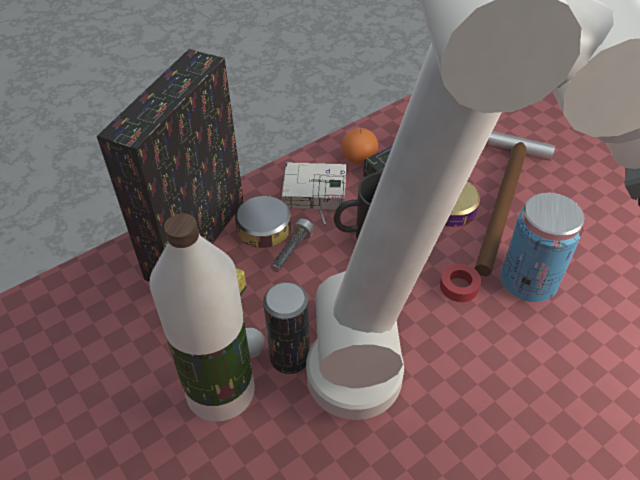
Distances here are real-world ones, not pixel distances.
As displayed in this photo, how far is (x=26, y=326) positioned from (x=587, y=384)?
758 millimetres

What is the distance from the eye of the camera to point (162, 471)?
30.49 inches

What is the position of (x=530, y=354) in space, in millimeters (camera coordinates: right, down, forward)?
(281, 153, 877)

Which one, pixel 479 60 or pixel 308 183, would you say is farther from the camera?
pixel 308 183

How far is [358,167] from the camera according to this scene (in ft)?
3.69

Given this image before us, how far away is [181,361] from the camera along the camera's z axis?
72.3cm

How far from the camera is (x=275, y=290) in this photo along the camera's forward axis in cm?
78.3

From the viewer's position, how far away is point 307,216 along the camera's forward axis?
104.9 cm

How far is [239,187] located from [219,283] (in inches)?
16.10

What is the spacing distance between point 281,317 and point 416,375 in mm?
214

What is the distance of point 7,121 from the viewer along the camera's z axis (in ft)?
8.19

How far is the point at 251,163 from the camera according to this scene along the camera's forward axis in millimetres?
2330

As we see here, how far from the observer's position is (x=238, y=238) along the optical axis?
1.02 meters

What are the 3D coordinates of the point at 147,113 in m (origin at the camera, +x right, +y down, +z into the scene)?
(-0.207, -0.152, 0.789)

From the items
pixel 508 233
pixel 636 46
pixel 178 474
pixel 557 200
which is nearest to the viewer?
pixel 636 46

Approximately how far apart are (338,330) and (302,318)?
0.218 ft

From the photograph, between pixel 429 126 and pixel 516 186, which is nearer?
pixel 429 126
